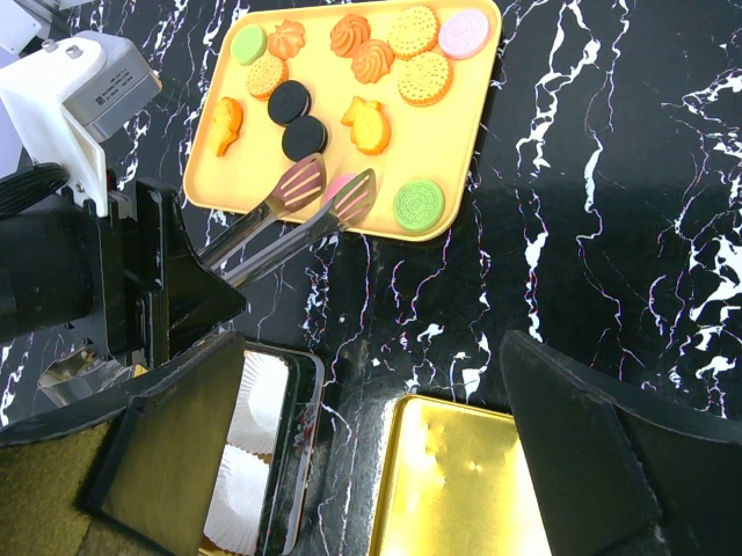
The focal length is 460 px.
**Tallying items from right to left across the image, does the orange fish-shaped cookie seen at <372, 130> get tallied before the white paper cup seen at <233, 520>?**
yes

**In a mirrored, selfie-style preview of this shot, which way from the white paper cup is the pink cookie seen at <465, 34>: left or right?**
left

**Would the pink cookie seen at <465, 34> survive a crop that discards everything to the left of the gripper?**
yes

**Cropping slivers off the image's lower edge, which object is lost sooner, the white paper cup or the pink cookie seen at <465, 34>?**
the white paper cup

